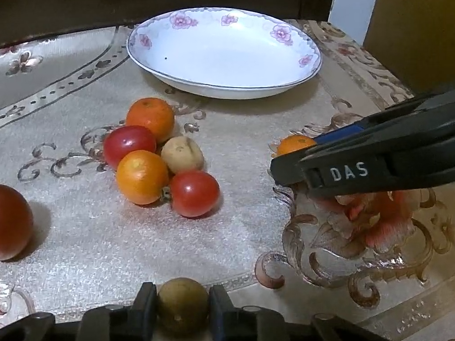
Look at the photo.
- open gripper how much for the tomato located at 193,188? Tell me briefly.
- The tomato located at 193,188 measures 2.8 cm across.
- Range to the round brownish-green fruit located at 183,302? Use a full sentence.
- In this image, the depth of the round brownish-green fruit located at 183,302 is roughly 13.9 cm.
